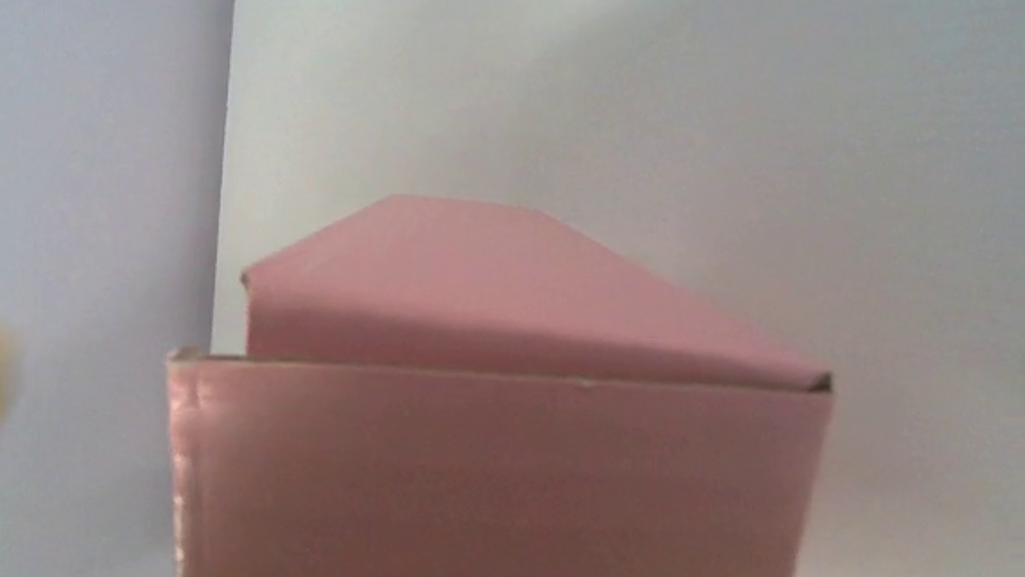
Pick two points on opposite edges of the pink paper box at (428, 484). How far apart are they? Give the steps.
Physical span ≈ 4.4 cm
Edge pixels: (176, 484), (810, 484)
Span in the image = 810 - 176 = 634 px
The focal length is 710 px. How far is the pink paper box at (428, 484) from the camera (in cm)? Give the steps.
Depth = focal length * physical span / span in the image = 710 * 4.4 / 634 = 4.9 cm
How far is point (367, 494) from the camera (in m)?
0.048
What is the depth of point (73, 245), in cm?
63.7
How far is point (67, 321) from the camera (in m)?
0.646
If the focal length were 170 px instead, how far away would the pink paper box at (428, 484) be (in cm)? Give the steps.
Depth = focal length * physical span / span in the image = 170 * 4.4 / 634 = 1.2 cm
